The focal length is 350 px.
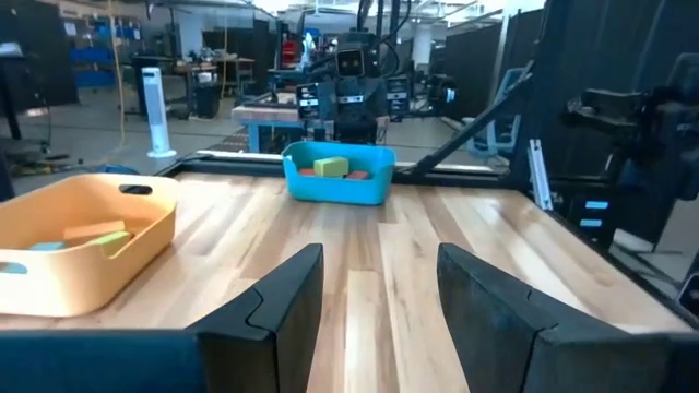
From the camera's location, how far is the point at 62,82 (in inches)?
156.74

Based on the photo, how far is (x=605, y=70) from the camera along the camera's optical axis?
2391 mm

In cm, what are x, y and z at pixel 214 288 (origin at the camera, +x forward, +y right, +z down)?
(38.8, -15.1, 9.8)

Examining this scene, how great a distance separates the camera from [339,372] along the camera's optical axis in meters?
0.29

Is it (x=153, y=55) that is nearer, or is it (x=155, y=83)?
(x=155, y=83)

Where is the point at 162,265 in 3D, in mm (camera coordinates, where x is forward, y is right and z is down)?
(424, -228, 80)

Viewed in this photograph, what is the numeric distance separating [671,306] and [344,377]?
383 millimetres

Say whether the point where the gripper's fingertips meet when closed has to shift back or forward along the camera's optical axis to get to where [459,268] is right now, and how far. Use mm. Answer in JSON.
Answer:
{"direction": "back", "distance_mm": 21}

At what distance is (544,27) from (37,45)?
489.8cm

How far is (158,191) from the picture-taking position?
47.4cm

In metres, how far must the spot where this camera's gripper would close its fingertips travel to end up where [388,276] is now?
0.33

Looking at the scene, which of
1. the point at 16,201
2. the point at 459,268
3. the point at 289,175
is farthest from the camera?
the point at 289,175

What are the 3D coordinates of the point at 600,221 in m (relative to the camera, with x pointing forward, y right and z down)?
(0.770, 0.545, 0.047)

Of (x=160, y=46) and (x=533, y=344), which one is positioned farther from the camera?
(x=160, y=46)

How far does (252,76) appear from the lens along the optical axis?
487.0 cm

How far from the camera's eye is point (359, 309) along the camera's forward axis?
36.9 cm

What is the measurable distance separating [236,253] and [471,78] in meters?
3.91

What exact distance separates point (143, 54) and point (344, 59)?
5241 mm

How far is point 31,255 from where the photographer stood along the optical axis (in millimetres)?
290

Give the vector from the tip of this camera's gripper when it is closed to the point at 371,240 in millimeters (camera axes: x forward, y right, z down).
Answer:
(402, 19, 40)

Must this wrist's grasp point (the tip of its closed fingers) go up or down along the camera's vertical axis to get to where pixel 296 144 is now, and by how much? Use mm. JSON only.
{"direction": "up", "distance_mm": 127}

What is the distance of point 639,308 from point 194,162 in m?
0.79

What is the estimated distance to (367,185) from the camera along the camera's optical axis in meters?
0.60

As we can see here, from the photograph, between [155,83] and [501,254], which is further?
[155,83]

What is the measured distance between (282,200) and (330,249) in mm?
197

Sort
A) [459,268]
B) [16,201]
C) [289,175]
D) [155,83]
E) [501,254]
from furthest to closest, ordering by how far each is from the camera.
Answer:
[155,83] → [289,175] → [501,254] → [16,201] → [459,268]

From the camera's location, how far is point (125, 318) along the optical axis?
337 millimetres
